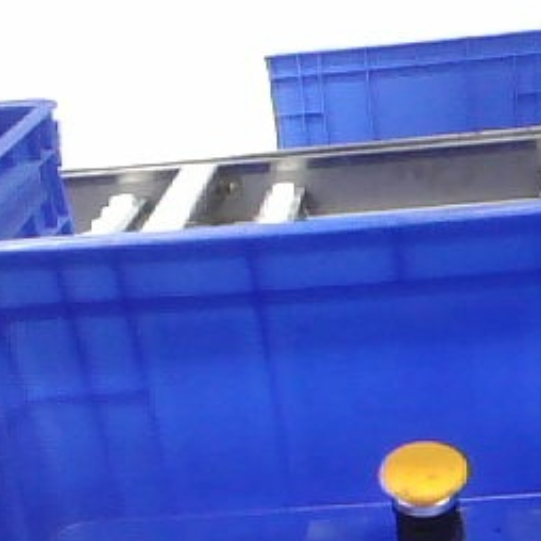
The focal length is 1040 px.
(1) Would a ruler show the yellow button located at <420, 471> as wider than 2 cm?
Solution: yes
